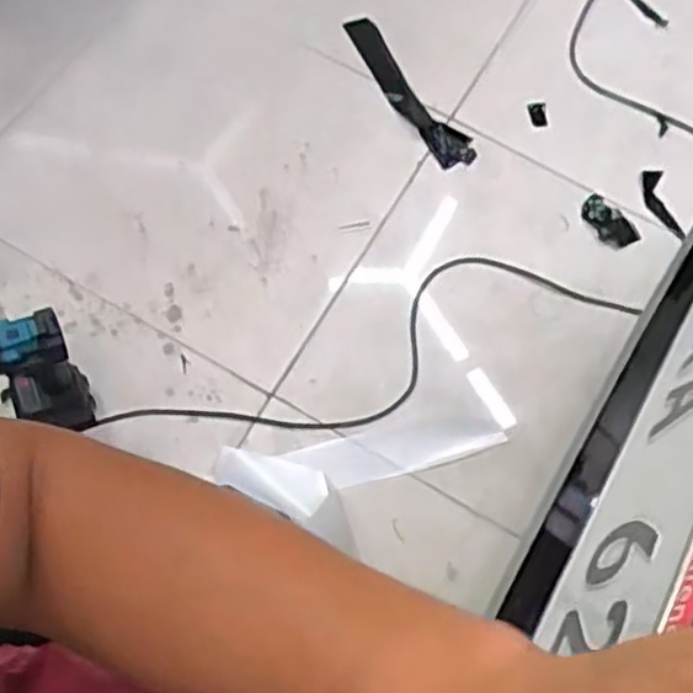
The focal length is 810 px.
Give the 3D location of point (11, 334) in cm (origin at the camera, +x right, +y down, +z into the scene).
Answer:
(-38.4, -1.4, 92.1)

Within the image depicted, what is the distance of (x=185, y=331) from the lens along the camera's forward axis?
122.9 cm

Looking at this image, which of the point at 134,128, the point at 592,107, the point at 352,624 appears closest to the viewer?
the point at 352,624

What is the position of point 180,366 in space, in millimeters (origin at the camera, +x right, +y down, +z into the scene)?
(-248, 29, 1205)

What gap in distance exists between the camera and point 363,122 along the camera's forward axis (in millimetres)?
1489

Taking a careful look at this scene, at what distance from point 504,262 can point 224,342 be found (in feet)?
1.514

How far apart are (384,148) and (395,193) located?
126 mm

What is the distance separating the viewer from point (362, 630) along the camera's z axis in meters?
0.271

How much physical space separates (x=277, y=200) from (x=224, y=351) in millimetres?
293

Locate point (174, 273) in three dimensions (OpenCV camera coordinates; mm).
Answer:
(-276, -116, 1300)

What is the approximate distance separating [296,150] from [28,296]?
509 mm

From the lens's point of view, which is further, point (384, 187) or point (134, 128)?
point (134, 128)

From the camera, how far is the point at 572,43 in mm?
1476

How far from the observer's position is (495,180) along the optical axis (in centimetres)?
136.6

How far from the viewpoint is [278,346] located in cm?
121.9

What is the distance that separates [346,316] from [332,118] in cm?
46.9

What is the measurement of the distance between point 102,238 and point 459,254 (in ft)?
1.870

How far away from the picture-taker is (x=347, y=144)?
1.428m

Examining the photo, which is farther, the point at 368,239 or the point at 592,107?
the point at 592,107

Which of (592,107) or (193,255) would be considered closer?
(193,255)

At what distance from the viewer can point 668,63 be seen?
1.558 m

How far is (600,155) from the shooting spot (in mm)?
1444

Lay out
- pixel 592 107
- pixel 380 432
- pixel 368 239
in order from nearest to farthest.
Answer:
pixel 380 432 → pixel 368 239 → pixel 592 107
